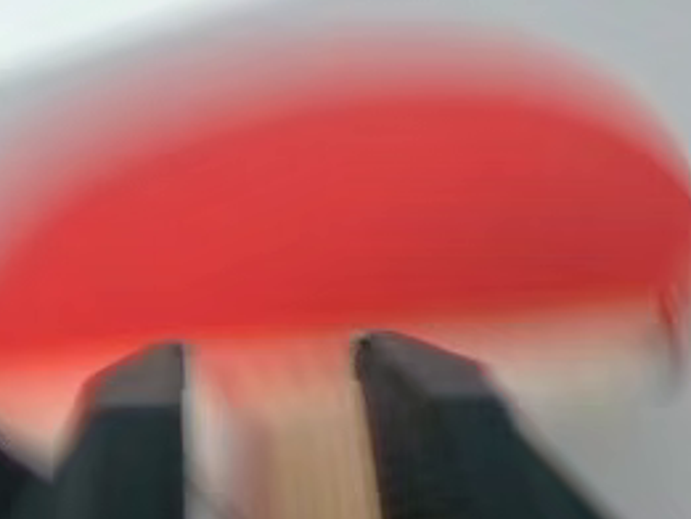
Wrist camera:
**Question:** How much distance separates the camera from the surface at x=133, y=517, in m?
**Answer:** Roughly 0.068 metres.

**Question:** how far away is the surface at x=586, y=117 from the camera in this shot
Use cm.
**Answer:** Roughly 21.7 centimetres.

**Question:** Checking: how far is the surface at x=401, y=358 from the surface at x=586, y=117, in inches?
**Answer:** Roughly 5.4 inches.

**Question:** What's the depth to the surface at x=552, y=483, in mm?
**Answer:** Roughly 77 millimetres.

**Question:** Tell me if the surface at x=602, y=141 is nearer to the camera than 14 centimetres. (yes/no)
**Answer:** No.

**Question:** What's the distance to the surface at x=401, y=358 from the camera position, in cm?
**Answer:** Roughly 9.2 centimetres.

